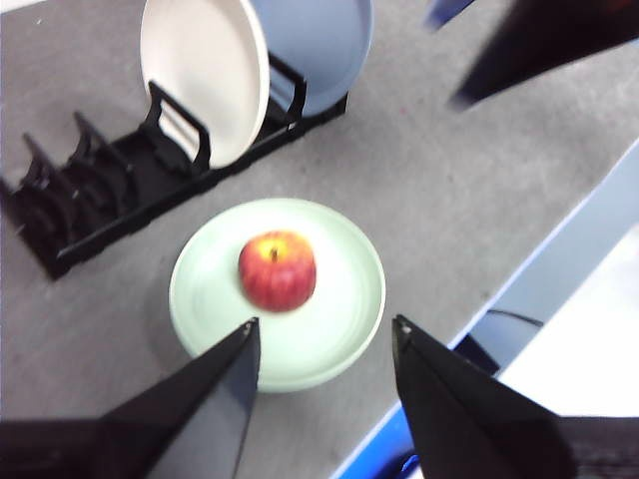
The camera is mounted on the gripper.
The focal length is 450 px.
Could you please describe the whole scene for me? A pale green plate with a red apple on it rests on a grey surface, with dark gripper fingers at the bottom edge of the photo. Behind it, a black rack holds a cream plate and a blue-grey plate upright. A blurry dark shape is at the upper right, and a bright white area with something blue is at the lower right.
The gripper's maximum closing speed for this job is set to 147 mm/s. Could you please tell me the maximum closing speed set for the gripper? 147 mm/s
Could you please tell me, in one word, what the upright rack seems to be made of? Plastic
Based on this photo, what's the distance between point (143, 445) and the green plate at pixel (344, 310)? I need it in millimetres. 373
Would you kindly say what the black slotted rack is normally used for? Holding dishes upright
